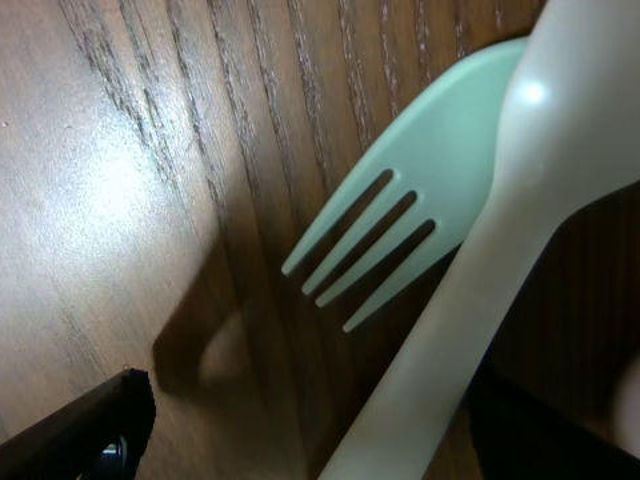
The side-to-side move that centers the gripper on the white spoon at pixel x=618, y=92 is 2 inches to the right.
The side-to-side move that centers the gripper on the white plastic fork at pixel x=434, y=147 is 1 inch to the right.
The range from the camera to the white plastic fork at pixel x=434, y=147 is 3 inches.
